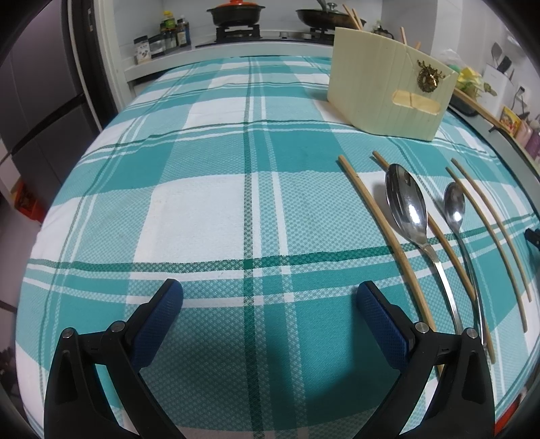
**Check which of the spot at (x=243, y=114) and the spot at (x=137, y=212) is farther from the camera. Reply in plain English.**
Of the spot at (x=243, y=114) and the spot at (x=137, y=212), the one with the larger depth is the spot at (x=243, y=114).

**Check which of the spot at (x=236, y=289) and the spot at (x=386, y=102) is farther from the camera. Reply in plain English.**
Of the spot at (x=236, y=289) and the spot at (x=386, y=102), the one with the larger depth is the spot at (x=386, y=102).

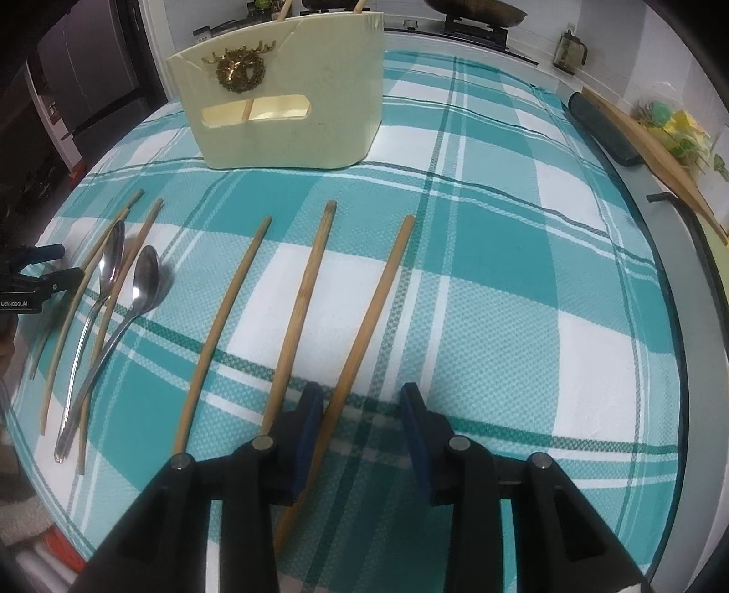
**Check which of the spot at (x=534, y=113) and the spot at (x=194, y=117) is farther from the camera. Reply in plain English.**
Of the spot at (x=534, y=113) and the spot at (x=194, y=117), the one with the larger depth is the spot at (x=534, y=113).

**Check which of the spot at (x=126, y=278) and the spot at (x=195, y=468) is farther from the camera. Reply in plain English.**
Of the spot at (x=126, y=278) and the spot at (x=195, y=468), the one with the larger depth is the spot at (x=126, y=278).

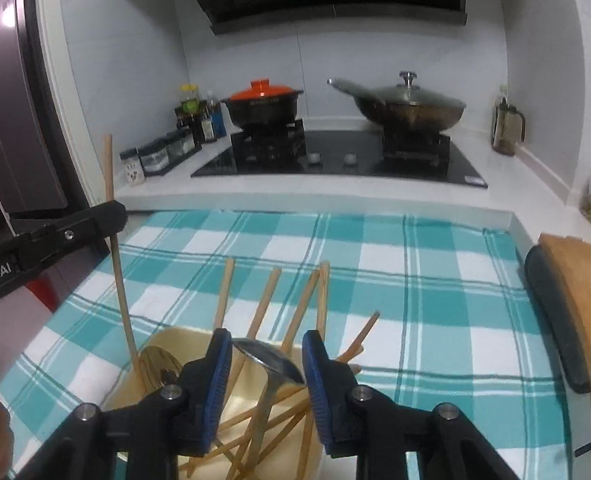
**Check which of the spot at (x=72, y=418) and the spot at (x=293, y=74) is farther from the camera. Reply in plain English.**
Of the spot at (x=72, y=418) and the spot at (x=293, y=74), the one with the larger depth is the spot at (x=293, y=74).

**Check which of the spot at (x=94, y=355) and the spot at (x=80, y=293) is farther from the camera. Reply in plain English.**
Of the spot at (x=94, y=355) and the spot at (x=80, y=293), the one with the larger depth is the spot at (x=80, y=293).

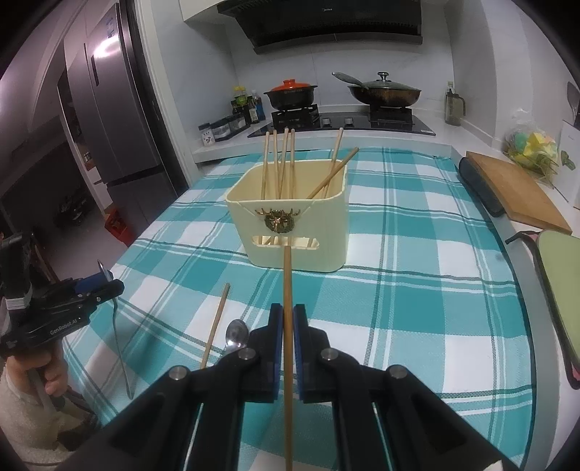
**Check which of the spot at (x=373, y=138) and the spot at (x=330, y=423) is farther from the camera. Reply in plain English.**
Of the spot at (x=373, y=138) and the spot at (x=330, y=423), the one with the larger depth is the spot at (x=373, y=138).

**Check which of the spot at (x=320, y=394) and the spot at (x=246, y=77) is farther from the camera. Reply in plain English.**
Of the spot at (x=320, y=394) and the spot at (x=246, y=77), the one with the larger depth is the spot at (x=246, y=77).

